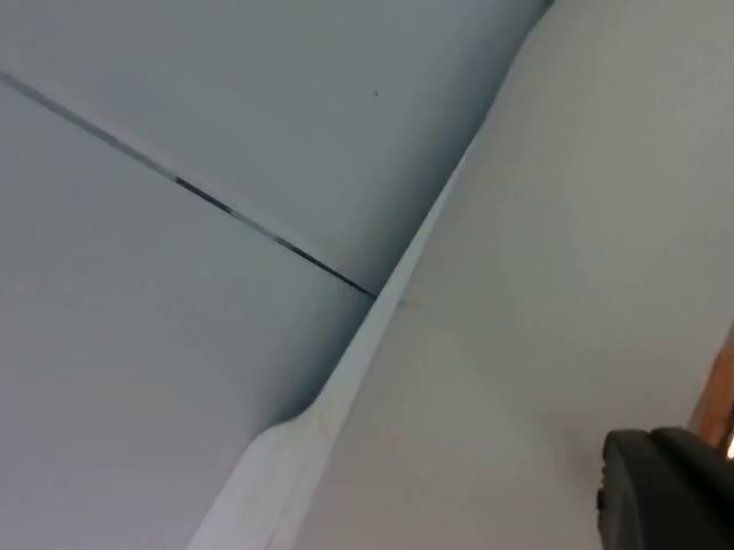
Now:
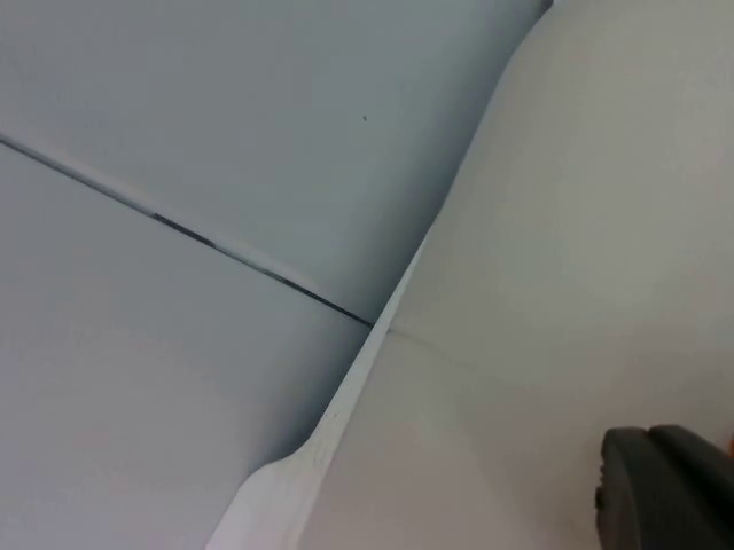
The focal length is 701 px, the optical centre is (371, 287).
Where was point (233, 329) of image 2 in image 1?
[244, 294]
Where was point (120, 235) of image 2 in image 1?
[144, 197]
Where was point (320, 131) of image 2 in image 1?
[334, 105]
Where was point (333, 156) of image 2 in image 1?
[345, 130]
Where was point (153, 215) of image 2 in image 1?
[174, 180]
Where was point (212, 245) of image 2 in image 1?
[228, 212]
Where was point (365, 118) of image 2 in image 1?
[376, 95]
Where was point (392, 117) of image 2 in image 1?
[402, 95]
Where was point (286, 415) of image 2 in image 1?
[290, 380]
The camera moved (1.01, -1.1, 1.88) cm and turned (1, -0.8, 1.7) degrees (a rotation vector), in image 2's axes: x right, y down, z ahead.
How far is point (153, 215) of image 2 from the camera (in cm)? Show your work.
Same point in image 1: (174, 180)
Lens distortion: small
Without the rotation = (174, 180) rotated by (-1, 0.8, -1.7) degrees = (182, 199)
Disparity in x = 182 − 153 = 29 px
Pixels from centre = 182 − 371 = -189 px
Depth = (focal length × move right − pixels from centre × move ahead) / disparity = (701 × 1.01 − (-189) × 1.88) / 29 = (708.01 − (-355.32)) / 29 = 1063.33 / 29 = 36.7 cm
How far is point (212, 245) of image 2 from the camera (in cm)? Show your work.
Same point in image 1: (228, 212)
Lens distortion: small
Without the rotation = (228, 212) rotated by (-1, 0.8, -1.7) degrees = (236, 229)
Disparity in x = 236 − 212 = 24 px
Pixels from centre = 236 − 371 = -135 px
Depth = (focal length × move right − pixels from centre × move ahead) / disparity = (701 × 1.01 − (-135) × 1.88) / 24 = (708.01 − (-253.8)) / 24 = 961.81 / 24 = 40.1 cm
